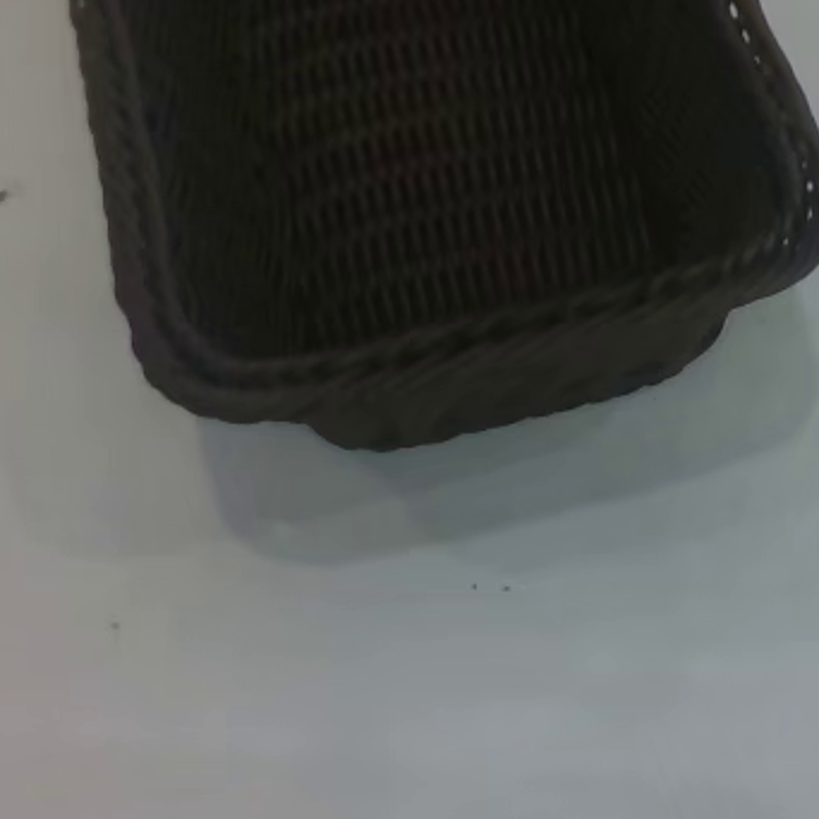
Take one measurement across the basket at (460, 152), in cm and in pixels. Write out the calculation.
True size ≈ 19.1 cm
Opposite edges: (98, 138), (766, 27)
Size in the image = √((766 − 98)² + (138 − 27)²) = 677 px
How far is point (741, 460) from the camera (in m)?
0.47
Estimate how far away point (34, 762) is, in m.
0.41
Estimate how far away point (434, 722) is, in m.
0.42
